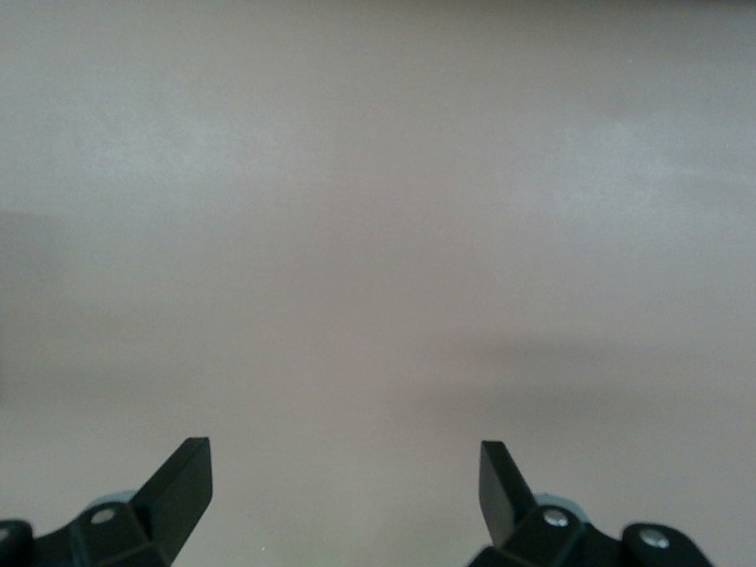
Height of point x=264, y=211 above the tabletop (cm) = 0.0
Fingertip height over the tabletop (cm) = 43.7
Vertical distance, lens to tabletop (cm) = 59.1
